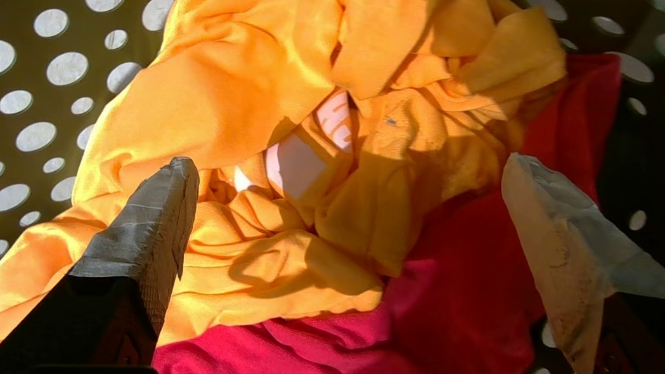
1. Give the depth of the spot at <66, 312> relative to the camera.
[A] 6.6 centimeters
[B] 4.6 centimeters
[A] 6.6 centimeters
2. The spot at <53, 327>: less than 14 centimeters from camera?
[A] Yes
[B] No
[A] Yes
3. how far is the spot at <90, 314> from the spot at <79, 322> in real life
0.2 centimeters.
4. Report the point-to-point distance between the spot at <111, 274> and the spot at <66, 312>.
1.0 centimeters.
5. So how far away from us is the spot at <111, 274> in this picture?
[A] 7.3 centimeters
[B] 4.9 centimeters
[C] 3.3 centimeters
[A] 7.3 centimeters
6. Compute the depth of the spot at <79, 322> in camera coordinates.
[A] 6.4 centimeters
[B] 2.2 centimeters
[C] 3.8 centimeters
[A] 6.4 centimeters
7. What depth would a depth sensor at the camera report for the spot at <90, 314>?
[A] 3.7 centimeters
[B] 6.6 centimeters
[B] 6.6 centimeters
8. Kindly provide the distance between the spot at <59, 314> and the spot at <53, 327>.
0.3 centimeters.
